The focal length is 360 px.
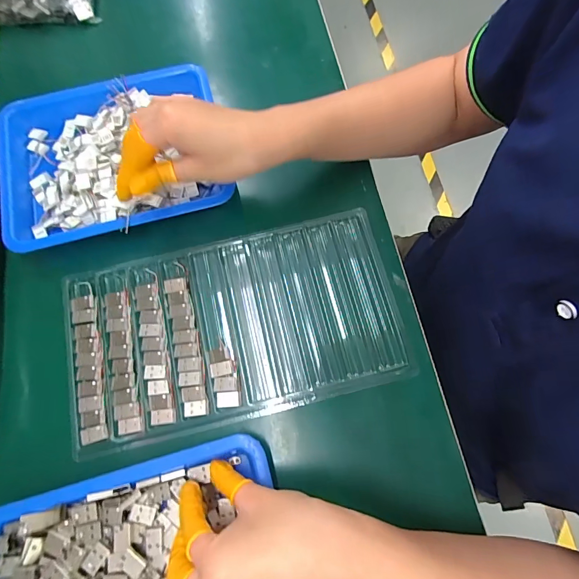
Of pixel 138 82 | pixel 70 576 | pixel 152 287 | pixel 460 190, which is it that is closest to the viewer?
pixel 70 576

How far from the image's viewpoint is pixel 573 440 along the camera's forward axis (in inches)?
7.75

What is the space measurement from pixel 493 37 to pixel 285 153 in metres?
0.177

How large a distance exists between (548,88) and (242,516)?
32.0 cm

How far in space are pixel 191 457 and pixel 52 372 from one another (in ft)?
0.540

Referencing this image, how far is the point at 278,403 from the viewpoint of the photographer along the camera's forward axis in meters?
0.306

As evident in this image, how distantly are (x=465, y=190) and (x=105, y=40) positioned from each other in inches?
42.47

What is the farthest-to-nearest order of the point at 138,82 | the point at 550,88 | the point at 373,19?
1. the point at 373,19
2. the point at 138,82
3. the point at 550,88

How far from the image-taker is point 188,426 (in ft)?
0.992

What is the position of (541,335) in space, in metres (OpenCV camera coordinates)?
(0.144, 0.026, 0.204)

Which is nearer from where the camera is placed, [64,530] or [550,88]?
[550,88]

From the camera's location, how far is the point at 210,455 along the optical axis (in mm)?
277

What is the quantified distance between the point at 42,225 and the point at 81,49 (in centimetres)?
28.0

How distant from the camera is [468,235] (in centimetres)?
26.0

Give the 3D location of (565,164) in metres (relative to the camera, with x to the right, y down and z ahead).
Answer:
(0.144, -0.065, 0.188)

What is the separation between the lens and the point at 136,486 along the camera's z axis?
275 mm

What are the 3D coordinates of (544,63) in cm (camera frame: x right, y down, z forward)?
(15.3, -13.6, 21.8)

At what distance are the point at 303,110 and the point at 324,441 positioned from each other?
0.277 m

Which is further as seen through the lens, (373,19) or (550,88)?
(373,19)

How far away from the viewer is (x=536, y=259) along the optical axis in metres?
0.203

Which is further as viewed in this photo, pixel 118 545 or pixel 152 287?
pixel 152 287

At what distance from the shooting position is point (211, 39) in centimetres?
45.7

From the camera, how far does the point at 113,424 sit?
0.301 metres
